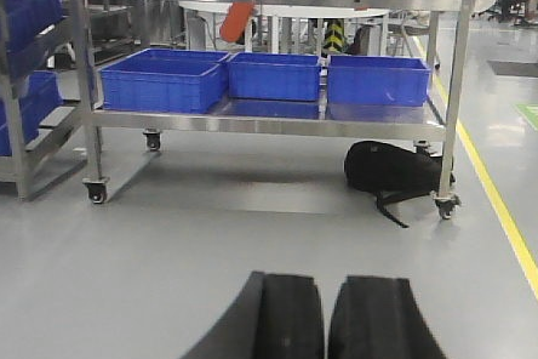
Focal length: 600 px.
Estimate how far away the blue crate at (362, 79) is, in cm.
257.8
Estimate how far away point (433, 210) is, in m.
2.496
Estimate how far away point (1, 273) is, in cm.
193.6
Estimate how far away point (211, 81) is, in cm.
245.7
